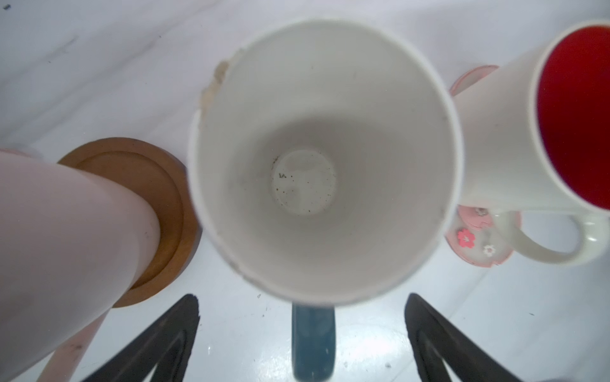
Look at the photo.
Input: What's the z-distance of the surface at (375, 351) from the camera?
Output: Somewhere near 0.167 meters.
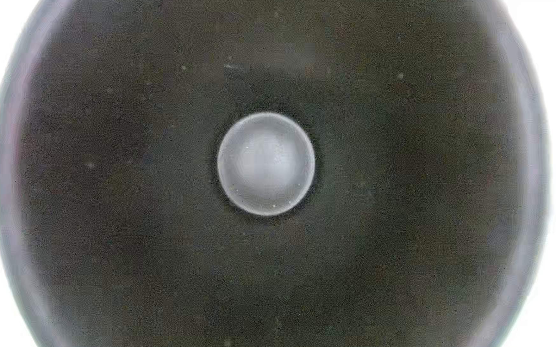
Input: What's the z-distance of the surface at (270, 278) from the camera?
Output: Somewhere near 0.088 meters.
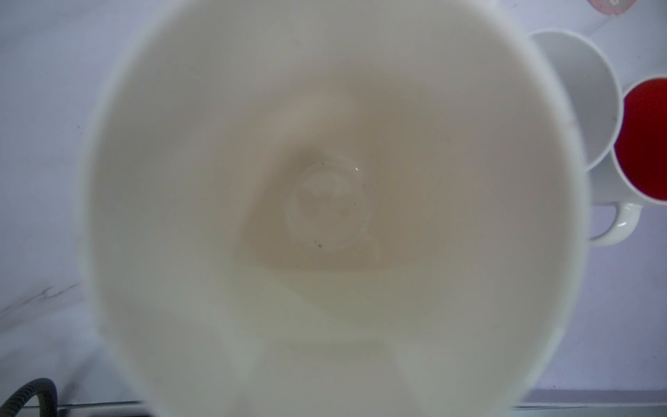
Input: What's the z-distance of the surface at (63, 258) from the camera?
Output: Somewhere near 0.218 meters.
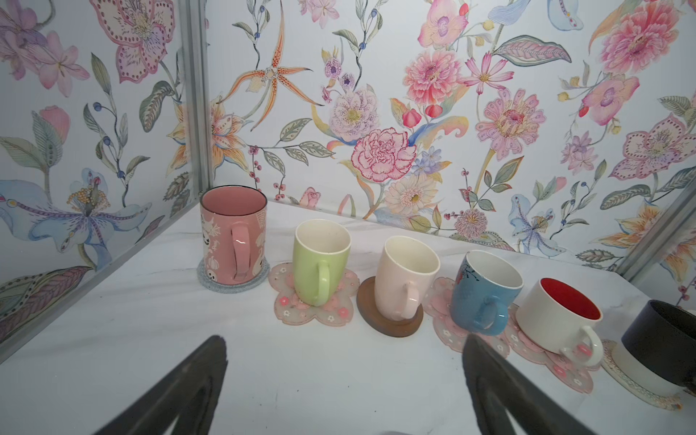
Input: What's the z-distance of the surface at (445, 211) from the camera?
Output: Somewhere near 0.675 meters.
